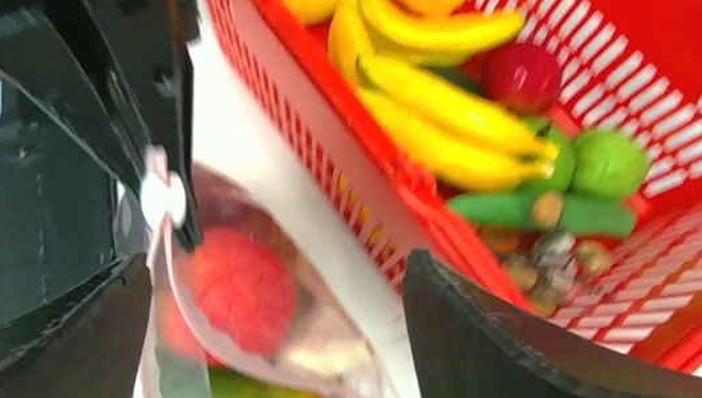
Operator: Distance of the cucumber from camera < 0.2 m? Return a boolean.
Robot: false
